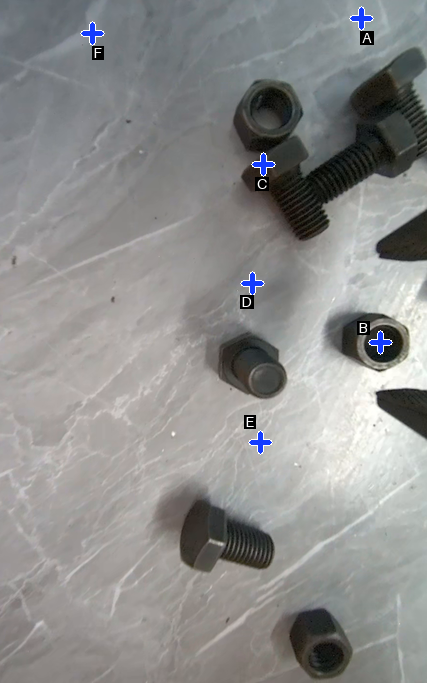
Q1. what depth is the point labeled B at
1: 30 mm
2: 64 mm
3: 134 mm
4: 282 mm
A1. 3: 134 mm

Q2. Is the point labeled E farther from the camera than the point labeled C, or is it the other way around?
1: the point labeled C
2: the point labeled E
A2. 2: the point labeled E

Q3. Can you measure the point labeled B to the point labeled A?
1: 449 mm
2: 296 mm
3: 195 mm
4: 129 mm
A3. 4: 129 mm

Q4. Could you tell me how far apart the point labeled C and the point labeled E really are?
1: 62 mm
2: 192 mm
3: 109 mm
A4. 3: 109 mm

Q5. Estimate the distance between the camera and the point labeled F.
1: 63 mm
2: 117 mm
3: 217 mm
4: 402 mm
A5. 2: 117 mm

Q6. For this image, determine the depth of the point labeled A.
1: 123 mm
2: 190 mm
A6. 1: 123 mm

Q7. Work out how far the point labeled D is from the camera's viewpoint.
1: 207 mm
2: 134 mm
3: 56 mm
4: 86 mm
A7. 2: 134 mm

